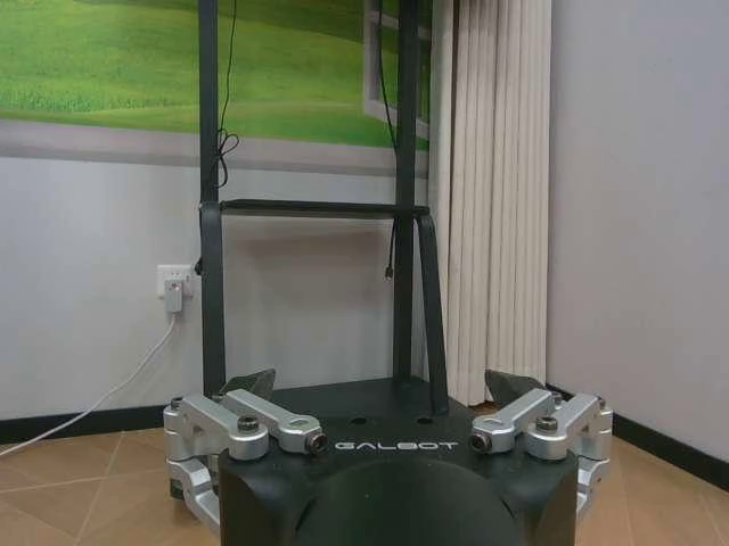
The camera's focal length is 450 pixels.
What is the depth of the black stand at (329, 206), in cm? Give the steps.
True size ~ 50.1 cm
Endpoints: (201, 208), (422, 206)
Size in the image = sqrt((422 - 201)**2 + (208 - 206)**2) = 221 px
Depth = focal length * true size / size in the image = 450 * 50.1 / 221 = 102.0 cm
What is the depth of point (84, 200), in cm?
108.6
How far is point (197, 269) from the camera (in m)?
0.983
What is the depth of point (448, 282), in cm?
126.1
